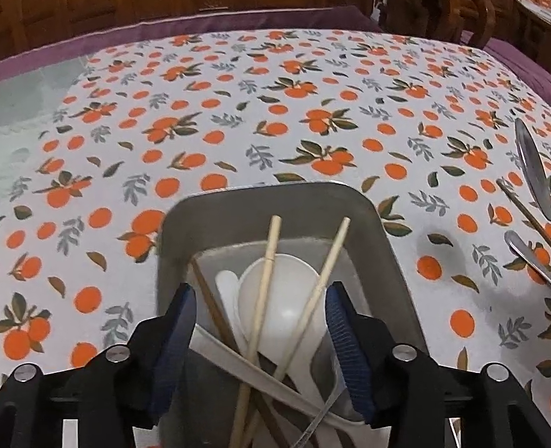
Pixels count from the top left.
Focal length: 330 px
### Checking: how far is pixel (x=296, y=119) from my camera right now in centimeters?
approximately 33.1 cm

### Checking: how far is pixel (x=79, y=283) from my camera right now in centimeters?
approximately 20.2 cm

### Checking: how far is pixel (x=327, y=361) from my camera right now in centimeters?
approximately 16.6 cm

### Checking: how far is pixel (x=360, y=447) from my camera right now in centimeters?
approximately 13.8 cm

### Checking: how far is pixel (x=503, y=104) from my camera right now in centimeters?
approximately 40.3 cm

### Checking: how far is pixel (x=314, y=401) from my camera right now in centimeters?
approximately 15.1 cm

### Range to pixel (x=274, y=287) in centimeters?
approximately 17.9 cm

